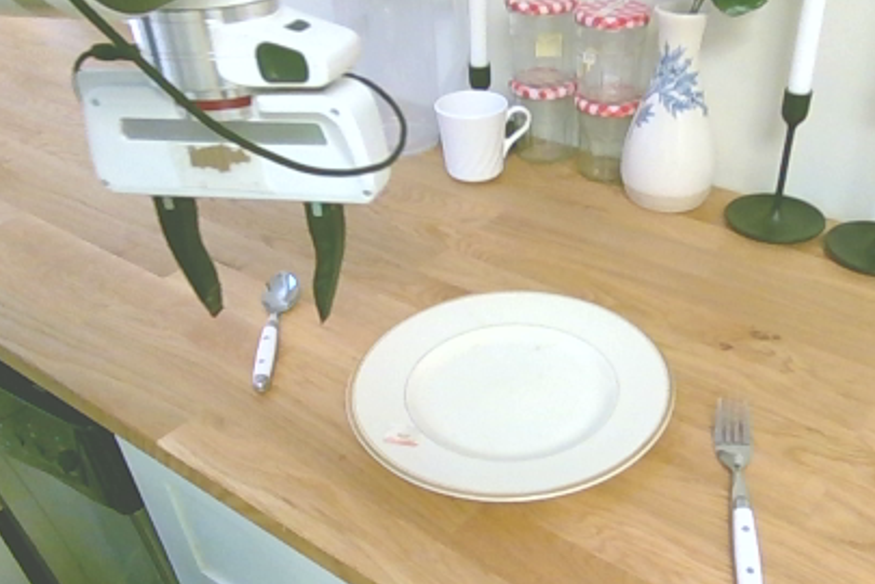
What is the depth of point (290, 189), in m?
0.561
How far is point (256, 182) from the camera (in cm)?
56.2
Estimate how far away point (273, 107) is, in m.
0.526
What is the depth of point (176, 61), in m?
0.499
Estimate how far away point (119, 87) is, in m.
0.542
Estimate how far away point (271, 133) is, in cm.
54.5
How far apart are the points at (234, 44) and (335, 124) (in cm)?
7.1
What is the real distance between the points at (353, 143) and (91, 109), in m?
0.178
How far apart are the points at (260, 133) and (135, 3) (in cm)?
13.3
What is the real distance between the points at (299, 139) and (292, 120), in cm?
1.2
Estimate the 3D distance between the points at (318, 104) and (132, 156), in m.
0.146
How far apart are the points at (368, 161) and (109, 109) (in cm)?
17.4
